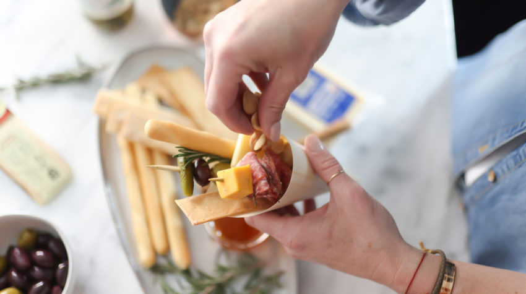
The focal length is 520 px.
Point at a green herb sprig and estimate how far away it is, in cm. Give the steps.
Position in the image: (198, 155)
Edge pixels: (173, 155), (229, 161)
Span in pixels = sqrt((229 - 173)^2 + (161 - 155)^2) = 56 px
Physical span ≈ 4.8 cm
Depth = focal length * physical span / span in pixels = 520 * 4.8 / 56 = 44.6 cm
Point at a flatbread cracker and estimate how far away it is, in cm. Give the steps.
Position in the image: (218, 207)
Edge pixels: (179, 207), (273, 203)
Span in pixels = sqrt((273 - 179)^2 + (207 - 203)^2) = 94 px
Physical span ≈ 7.8 cm
Depth = focal length * physical span / span in pixels = 520 * 7.8 / 94 = 43.1 cm
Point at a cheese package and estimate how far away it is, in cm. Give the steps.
Position in the image: (323, 101)
Edge pixels: (286, 104), (362, 98)
Span in pixels = sqrt((362 - 286)^2 + (104 - 98)^2) = 76 px
Physical span ≈ 9.4 cm
Depth = focal length * physical span / span in pixels = 520 * 9.4 / 76 = 64.3 cm
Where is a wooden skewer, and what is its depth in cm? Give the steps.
Position in the image: (177, 169)
Edge pixels: (146, 165), (222, 180)
Span in pixels = sqrt((222 - 146)^2 + (180 - 165)^2) = 77 px
Physical span ≈ 6.2 cm
Depth = focal length * physical span / span in pixels = 520 * 6.2 / 77 = 41.9 cm
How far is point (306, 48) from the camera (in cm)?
39.5
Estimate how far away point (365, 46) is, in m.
0.663
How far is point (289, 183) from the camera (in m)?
0.444
